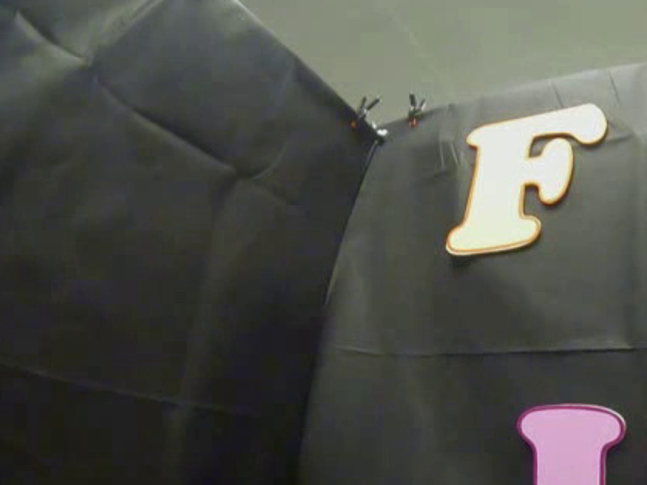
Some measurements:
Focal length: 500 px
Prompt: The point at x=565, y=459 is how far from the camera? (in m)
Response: about 0.448 m

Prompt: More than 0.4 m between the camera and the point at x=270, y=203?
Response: yes

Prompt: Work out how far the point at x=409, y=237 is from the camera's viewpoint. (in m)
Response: about 0.818 m

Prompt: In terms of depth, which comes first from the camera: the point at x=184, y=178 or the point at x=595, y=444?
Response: the point at x=595, y=444

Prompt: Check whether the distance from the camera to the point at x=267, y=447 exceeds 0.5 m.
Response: yes

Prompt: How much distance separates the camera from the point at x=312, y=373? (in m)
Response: about 0.824 m

